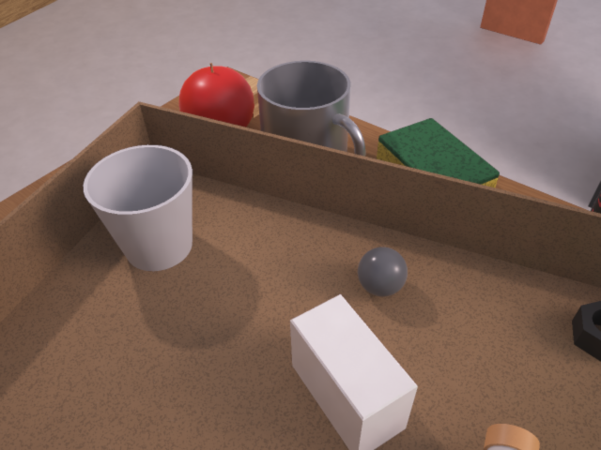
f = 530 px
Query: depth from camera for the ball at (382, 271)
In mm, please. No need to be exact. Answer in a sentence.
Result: That's 410 mm.
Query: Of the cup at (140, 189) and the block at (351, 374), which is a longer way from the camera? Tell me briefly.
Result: The cup, by depth.
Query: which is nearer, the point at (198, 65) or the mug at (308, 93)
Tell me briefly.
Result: Going with the mug at (308, 93).
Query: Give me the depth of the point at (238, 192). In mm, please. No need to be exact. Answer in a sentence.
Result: I'd say 529 mm.
